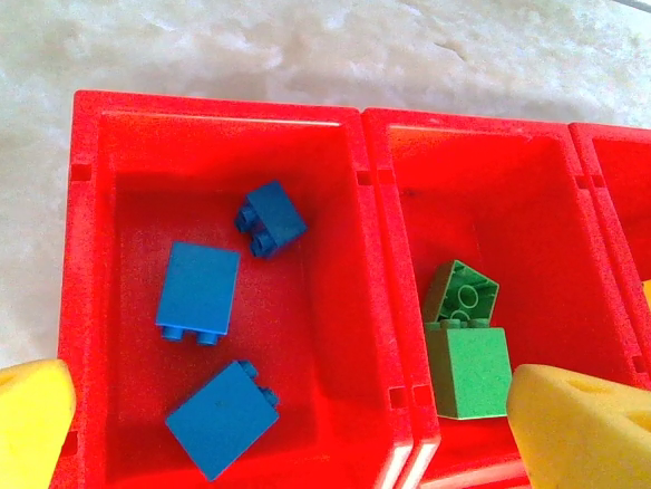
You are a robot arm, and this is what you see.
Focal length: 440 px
If you traced a finger across the picture starting from its left side, would it hit the blue brick near 231,411 after the green lego near 462,294?

no

Which side of the frame, right or left, is free of the red tray near 164,171?

right

If the photo were cut along a vertical line running between the green brick near 468,360 and the blue brick near 231,411, which piece would hold the blue brick near 231,411, the left or right one?

left

Would telling the robot to swing its gripper leftward in the camera frame send it toward it or away from it, with respect to the green brick near 468,360?

away from it

Gripper shoves the green lego near 462,294 sideways, camera view: which way does it go, left or right?

right

If the red tray near 164,171 gets towed away from the middle of the image, which side goes first, left or right?

left

